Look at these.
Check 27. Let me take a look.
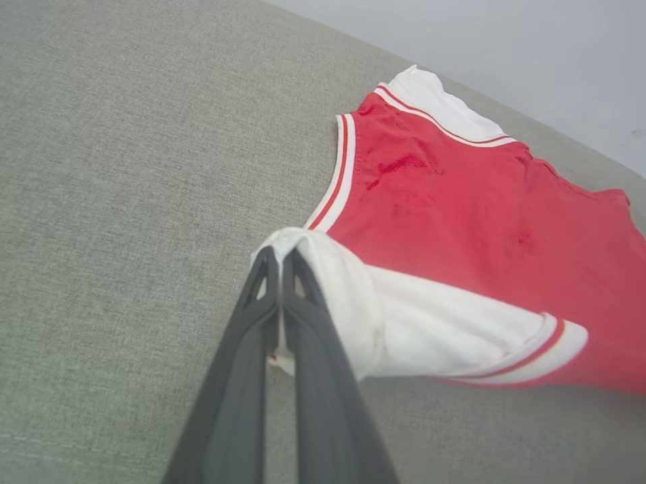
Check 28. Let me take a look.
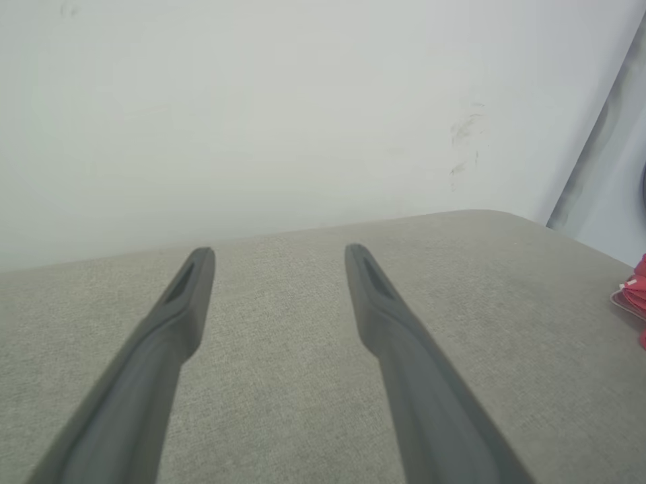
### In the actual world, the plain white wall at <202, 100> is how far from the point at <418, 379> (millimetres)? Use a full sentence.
The estimated distance from the point at <418, 379> to the plain white wall at <202, 100> is 509 mm.

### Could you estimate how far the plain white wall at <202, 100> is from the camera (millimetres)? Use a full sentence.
In this image, the depth of the plain white wall at <202, 100> is roughly 470 mm.

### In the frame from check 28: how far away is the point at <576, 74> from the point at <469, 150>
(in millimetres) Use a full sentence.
In the real scene, the point at <469, 150> and the point at <576, 74> are separated by 345 mm, point to point.

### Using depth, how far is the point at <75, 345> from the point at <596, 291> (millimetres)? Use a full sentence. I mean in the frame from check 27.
As the crow flies, the point at <75, 345> to the point at <596, 291> is 388 mm.

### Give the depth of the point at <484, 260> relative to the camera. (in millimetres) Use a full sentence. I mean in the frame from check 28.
The z-distance from the camera to the point at <484, 260> is 428 mm.

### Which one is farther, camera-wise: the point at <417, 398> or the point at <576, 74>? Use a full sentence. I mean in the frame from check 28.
Of the point at <417, 398> and the point at <576, 74>, the one with the larger depth is the point at <576, 74>.

